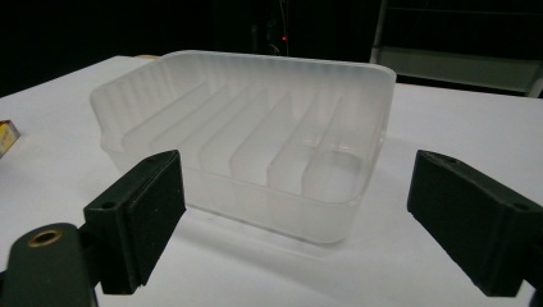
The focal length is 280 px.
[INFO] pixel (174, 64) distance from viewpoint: 0.305 m
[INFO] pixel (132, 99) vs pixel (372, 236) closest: pixel (372, 236)
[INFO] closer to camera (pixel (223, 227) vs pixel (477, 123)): pixel (223, 227)
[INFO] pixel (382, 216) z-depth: 0.225 m
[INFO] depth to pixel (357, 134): 0.278 m
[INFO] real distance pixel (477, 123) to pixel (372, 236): 0.233 m
